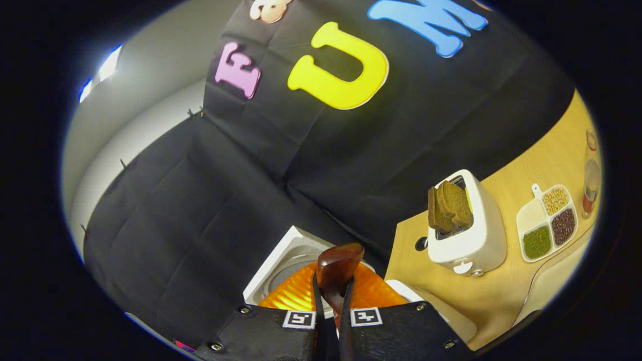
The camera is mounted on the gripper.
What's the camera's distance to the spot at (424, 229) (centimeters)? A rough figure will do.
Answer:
about 54 cm
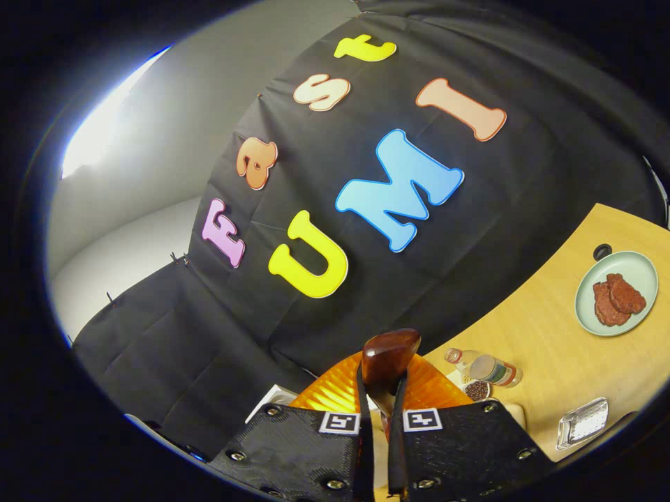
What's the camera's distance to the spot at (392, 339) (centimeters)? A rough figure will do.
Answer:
about 9 cm
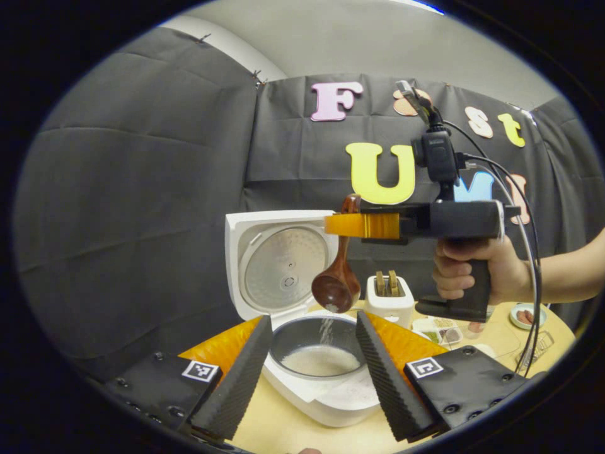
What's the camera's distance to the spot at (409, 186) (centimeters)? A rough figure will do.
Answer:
about 82 cm
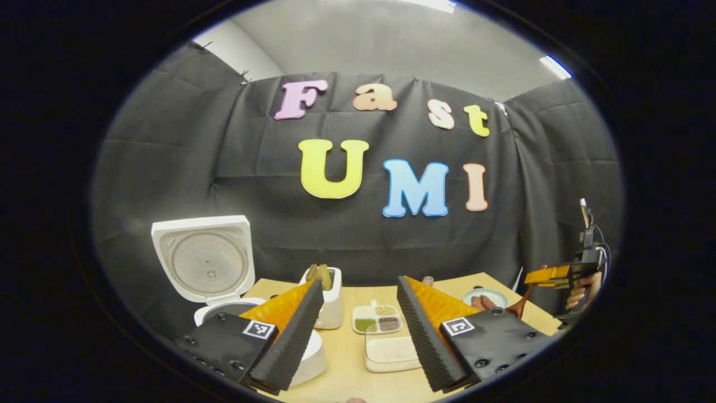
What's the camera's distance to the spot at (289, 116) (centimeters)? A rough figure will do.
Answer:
about 84 cm
